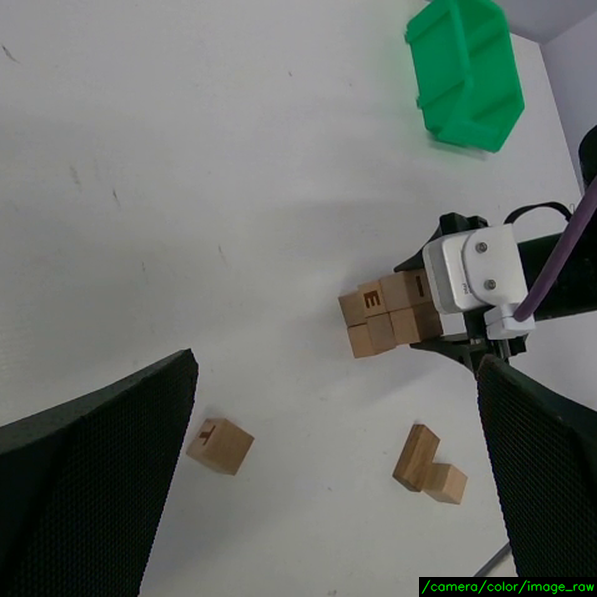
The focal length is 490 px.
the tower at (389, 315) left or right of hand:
right
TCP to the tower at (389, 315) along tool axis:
0.180 meters
